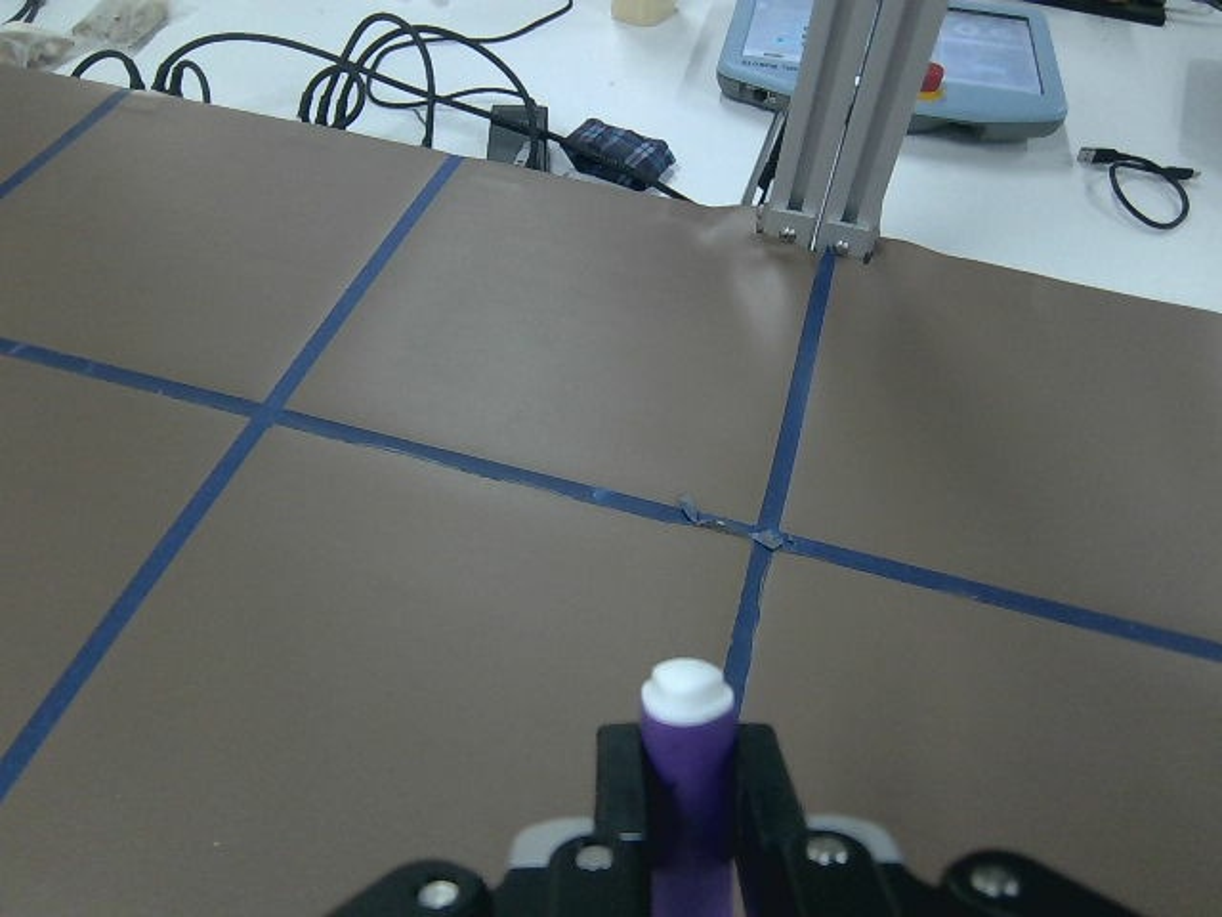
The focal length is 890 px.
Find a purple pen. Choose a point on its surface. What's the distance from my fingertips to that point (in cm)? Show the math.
Where the fingertips would meet: at (685, 779), depth ≈ 16.0 cm
Purple pen: at (690, 725), depth ≈ 13.9 cm
Ahead = object depth − fingertip depth = 13.9 − 16.0 = -2.1 cm
Right of the fingertips ≈ -0.1 cm
Down from the fingertips ≈ -1.6 cm
Straight-line distance = √(ahead² + right² + down²) = √((-2.1)² + (-0.1)² + (-1.6)²) = 2.6 cm
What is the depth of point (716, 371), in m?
0.46
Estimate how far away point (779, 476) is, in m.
0.42
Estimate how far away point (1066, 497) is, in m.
0.42
